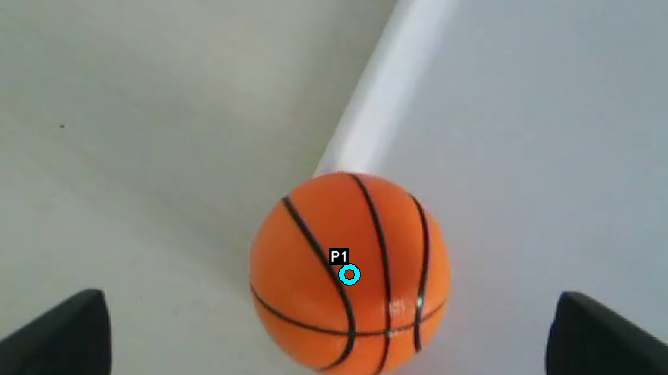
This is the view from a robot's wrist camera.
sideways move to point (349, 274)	Right: 4 mm.
